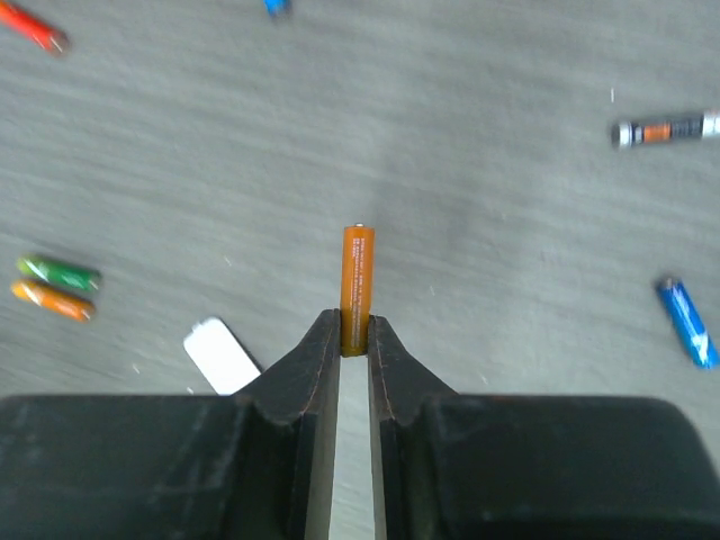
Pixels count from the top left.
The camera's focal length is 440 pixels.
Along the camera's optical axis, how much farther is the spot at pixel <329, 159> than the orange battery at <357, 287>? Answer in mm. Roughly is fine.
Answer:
69 mm
